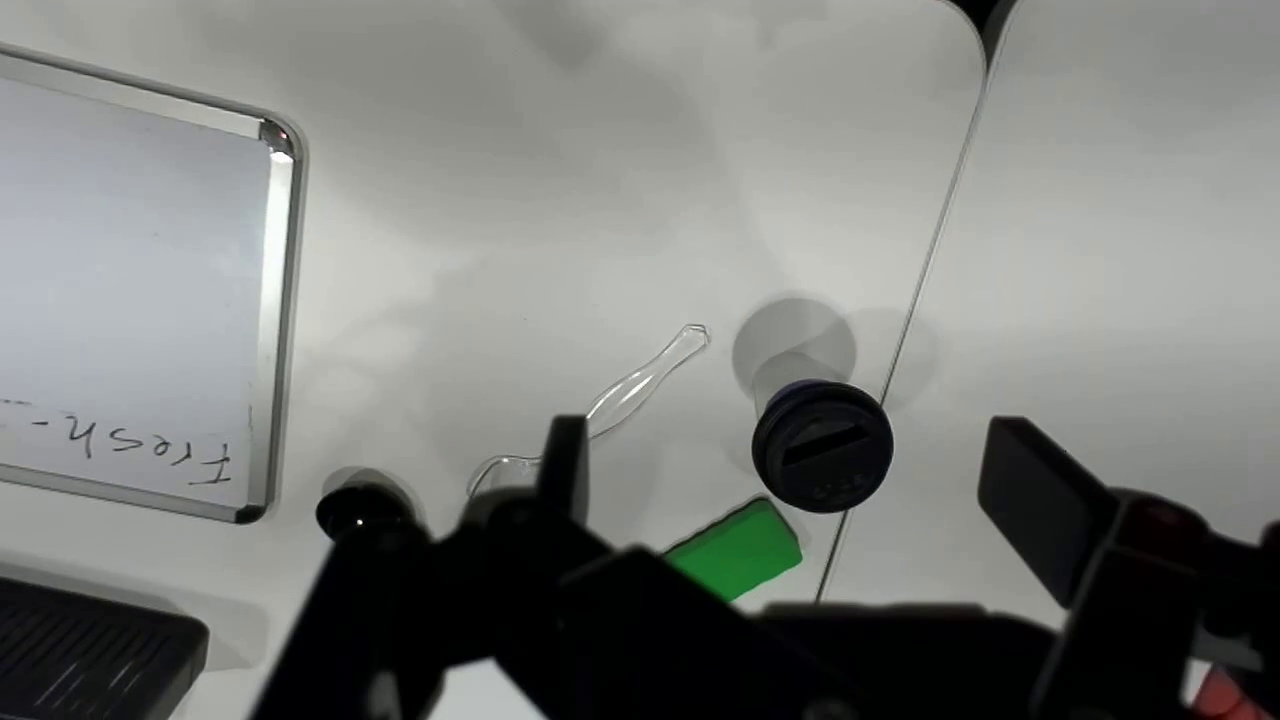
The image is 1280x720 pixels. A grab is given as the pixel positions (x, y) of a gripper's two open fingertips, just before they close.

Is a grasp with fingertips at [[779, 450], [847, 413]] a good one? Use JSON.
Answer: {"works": false, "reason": "too_narrow"}

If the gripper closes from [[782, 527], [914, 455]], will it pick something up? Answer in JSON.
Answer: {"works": false, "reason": "slips"}

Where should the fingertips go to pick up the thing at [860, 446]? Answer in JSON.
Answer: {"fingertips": [[745, 467], [883, 395]]}

